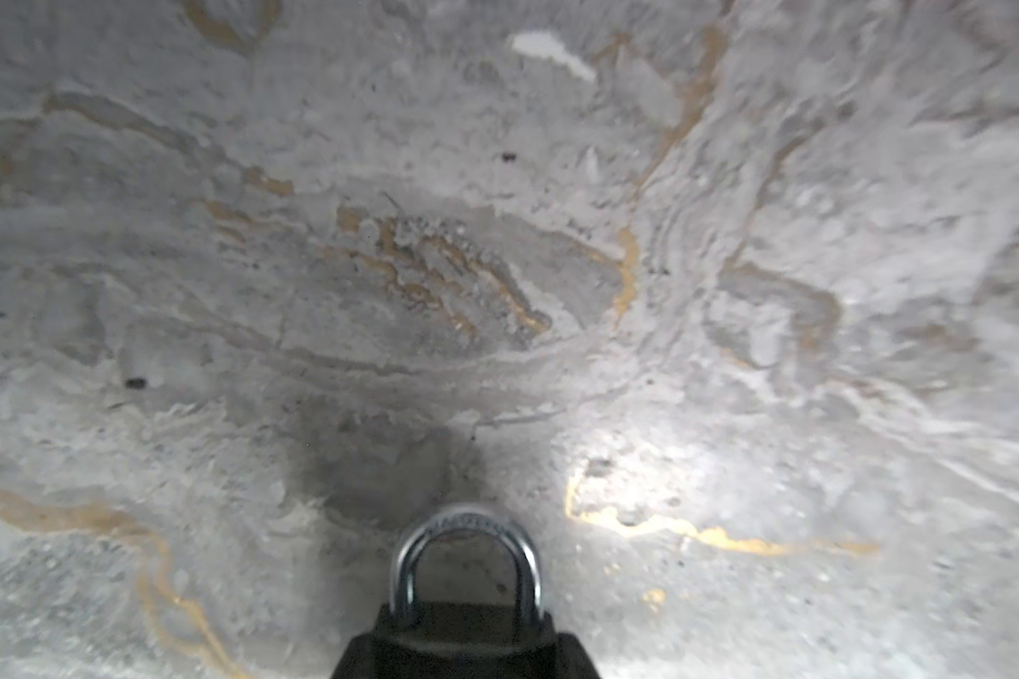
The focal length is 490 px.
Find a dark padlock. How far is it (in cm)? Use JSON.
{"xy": [463, 655], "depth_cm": 8.1}
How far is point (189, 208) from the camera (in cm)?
8.3
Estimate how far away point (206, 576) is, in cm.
10.0
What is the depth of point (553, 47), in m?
0.08
